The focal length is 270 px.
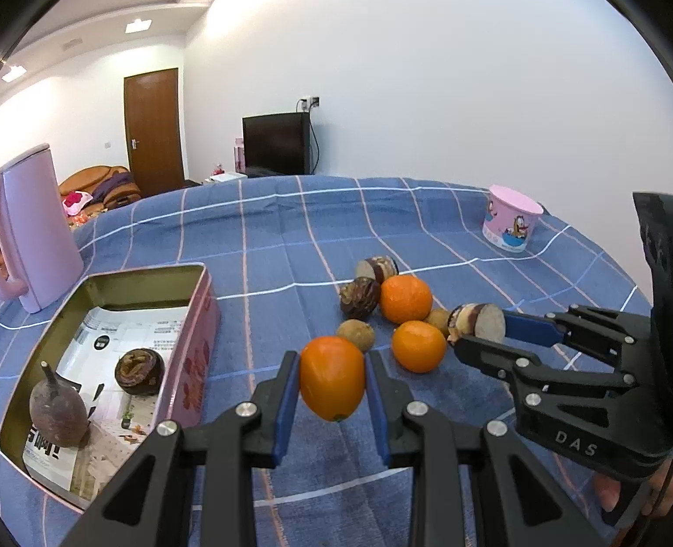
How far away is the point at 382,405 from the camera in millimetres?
79

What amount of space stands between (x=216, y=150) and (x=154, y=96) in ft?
5.881

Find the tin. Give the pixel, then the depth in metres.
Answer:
(195,324), 0.155 metres

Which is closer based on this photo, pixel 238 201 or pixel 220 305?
pixel 220 305

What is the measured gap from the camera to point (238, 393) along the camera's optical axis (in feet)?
0.507

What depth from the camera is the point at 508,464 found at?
0.046 metres

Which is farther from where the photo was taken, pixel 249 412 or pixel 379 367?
pixel 379 367

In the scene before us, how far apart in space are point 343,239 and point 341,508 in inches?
12.03

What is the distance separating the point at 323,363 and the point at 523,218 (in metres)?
0.391

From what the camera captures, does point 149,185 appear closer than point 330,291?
No

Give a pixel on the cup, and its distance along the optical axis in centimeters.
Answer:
(509, 223), 35.0 centimeters

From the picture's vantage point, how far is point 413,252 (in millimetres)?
333

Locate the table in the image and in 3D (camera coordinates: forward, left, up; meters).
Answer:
(295, 220), at (0.363, 0.056, 0.074)

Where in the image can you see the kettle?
[29,228]

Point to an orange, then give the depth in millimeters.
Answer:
(332, 377), 105 millimeters

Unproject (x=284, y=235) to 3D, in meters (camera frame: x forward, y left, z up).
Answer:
(0.346, 0.069, 0.050)

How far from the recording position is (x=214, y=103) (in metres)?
2.343

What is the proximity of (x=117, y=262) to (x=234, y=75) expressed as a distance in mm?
2599

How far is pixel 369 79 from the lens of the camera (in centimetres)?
113.3

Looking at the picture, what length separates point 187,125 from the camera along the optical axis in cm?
311.9

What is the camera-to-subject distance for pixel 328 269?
0.290 m

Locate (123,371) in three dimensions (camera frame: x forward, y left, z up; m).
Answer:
(0.129, 0.145, -0.064)
